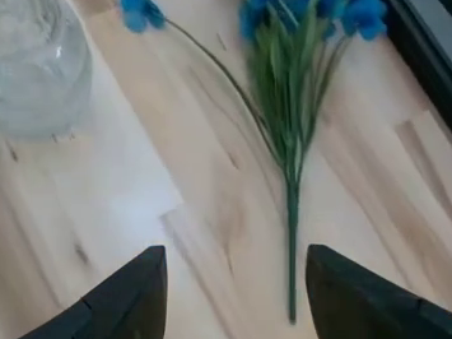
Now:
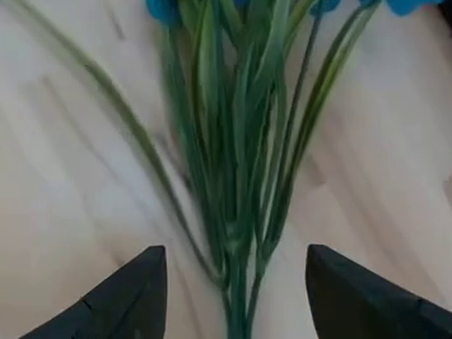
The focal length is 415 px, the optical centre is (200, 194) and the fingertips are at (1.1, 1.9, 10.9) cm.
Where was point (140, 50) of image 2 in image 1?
[234, 55]
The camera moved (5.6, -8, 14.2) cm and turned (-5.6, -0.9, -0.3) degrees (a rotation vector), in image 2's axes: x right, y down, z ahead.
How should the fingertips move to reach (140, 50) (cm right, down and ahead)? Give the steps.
Same point in image 1: (234, 55)
Lens distortion: small
With the camera's turn undone = (234, 55) rotated by (5.6, 0.9, 0.3) degrees = (243, 8)
Shift in x = 243 − 140 = 103 px
Pixels from centre = 243 − 200 = 43 px
Depth = (focal length × move right − pixels from centre × move ahead) / shift = (415 × 5.6 − 43 × 14.2) / 103 = (2324 − 610.6) / 103 = 1713.4 / 103 = 16.6 cm
Right of the camera = (x − centre x) × depth / focal length = (140 − 200) × 16.6 / 415 = -2.4 cm
Down from the camera = (y − centre y) × depth / focal length = (50 − 194) × 16.6 / 415 = -5.8 cm
Offset = (right, down, depth) − fingertips = (-2.4, -5.8, 16.6) − (1.1, 1.9, 10.9) = (-3.5, -7.7, 5.7) cm
Between the fingers? no
